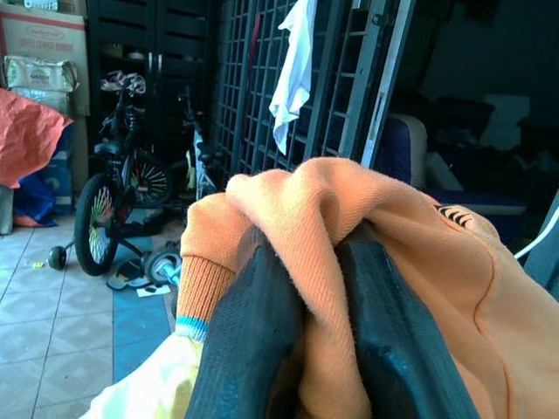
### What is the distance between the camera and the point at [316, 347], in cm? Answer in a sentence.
In camera coordinates, the point at [316, 347] has a depth of 6.1 cm.

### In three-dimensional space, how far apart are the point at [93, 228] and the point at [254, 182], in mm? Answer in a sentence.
The point at [93, 228] and the point at [254, 182] sit about 1519 mm from each other.

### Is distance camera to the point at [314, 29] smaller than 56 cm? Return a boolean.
False

